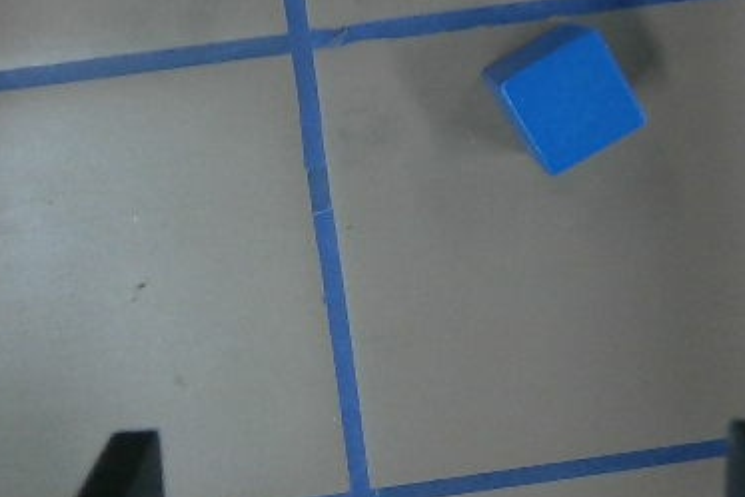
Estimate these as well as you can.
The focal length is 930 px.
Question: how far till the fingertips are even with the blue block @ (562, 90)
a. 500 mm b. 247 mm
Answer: b

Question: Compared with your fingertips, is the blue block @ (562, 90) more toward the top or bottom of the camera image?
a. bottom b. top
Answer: b

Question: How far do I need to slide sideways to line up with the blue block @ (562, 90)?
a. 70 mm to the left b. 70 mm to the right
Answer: b

